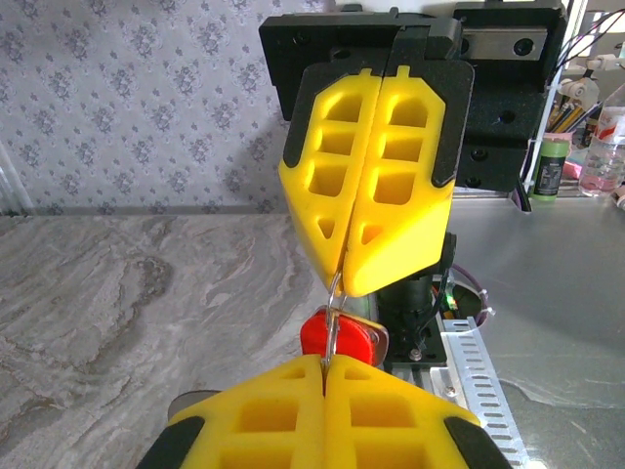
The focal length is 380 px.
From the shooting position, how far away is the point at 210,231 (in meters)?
0.68

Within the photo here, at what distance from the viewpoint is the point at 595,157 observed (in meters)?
0.71

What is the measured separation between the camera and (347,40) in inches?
5.21

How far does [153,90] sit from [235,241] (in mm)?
318

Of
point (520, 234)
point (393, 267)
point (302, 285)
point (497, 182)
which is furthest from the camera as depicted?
point (520, 234)

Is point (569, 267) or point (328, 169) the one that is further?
point (569, 267)

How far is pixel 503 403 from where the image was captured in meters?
0.38

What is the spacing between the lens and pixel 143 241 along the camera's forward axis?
2.147 feet

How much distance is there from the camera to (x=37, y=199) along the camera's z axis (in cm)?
82.0

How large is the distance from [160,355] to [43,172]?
0.58m

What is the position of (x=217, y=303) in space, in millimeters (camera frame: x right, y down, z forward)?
(-135, 92, 519)

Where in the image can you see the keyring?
(335,318)

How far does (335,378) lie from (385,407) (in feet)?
0.04

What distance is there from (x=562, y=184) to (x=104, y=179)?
0.93 meters

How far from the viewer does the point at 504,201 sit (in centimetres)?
72.3

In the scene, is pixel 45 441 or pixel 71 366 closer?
pixel 45 441

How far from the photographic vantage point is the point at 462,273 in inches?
21.08

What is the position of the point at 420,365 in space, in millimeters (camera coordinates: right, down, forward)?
(113, 143, 417)

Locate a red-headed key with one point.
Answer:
(354,337)
